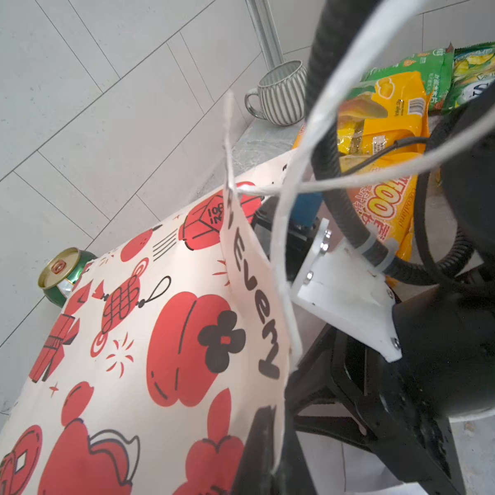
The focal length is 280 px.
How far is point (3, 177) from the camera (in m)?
0.339
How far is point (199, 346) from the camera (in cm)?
14.2
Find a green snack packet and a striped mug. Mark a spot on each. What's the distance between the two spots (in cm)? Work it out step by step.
Green snack packet: pixel (482, 60), depth: about 41.6 cm
Striped mug: pixel (279, 91), depth: about 51.0 cm
Difference in the image plane: about 30.5 cm
Depth difference = 51.0 - 41.6 = 9.4 cm
Total distance = sqrt(difference in the image plane^2 + depth difference^2) = sqrt(30.5^2 + 9.4^2) = 31.9 cm
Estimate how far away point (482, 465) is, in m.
0.180
